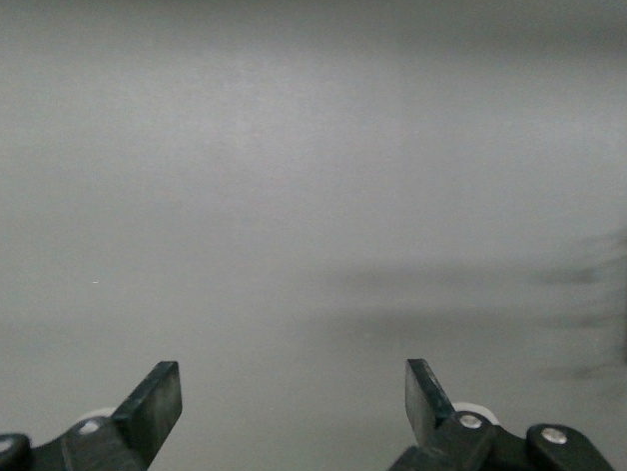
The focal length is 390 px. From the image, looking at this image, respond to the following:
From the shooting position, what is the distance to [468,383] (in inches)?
22.33

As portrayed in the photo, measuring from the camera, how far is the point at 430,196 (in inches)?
20.78

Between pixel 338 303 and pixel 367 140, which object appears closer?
pixel 367 140

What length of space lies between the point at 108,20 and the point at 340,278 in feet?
1.507

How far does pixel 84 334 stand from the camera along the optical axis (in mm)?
572

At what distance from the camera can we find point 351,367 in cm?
56.8

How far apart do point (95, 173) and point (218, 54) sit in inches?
9.21

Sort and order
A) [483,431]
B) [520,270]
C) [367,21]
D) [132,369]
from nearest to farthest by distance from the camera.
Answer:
[483,431], [367,21], [520,270], [132,369]

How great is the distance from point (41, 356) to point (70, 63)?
42.3 centimetres

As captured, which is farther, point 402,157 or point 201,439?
point 201,439

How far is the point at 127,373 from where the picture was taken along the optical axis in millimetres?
580

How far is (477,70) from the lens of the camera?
1.646 feet

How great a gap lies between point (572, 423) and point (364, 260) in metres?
0.407

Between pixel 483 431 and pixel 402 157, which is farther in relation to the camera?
pixel 402 157

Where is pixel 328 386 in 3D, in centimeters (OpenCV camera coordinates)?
(2.3, 22.5, 57.4)

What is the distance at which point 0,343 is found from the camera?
0.578 meters

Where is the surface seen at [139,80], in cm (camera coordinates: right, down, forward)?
(-23.1, -20.6, 51.5)

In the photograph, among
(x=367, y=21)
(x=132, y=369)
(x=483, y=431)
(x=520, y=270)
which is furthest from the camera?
(x=132, y=369)

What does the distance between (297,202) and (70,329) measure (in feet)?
1.268

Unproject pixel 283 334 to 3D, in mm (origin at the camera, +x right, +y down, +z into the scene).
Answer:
(-44, 144, 563)

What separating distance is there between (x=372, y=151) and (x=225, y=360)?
14.51 inches

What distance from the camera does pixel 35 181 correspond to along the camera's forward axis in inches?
21.24

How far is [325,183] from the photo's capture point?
20.83 inches
